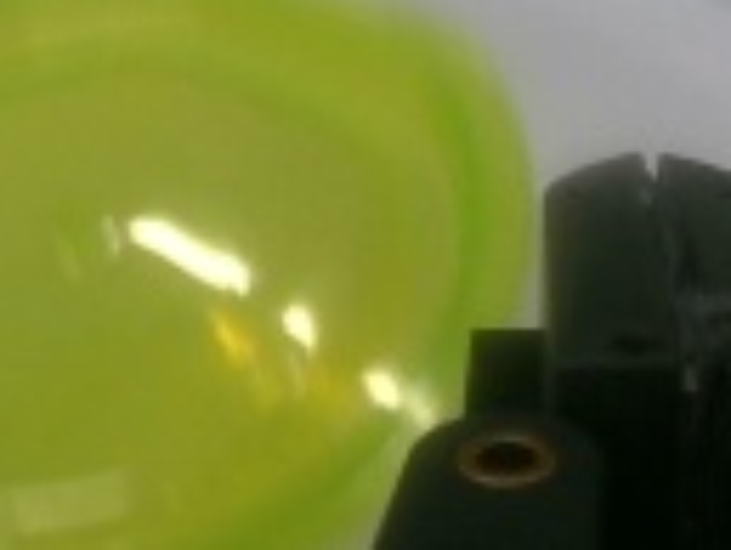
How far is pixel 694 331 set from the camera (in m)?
0.08

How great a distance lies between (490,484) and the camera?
70 millimetres

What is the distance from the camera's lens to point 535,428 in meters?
0.07

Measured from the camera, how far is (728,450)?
0.07m

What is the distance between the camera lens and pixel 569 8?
0.846 ft

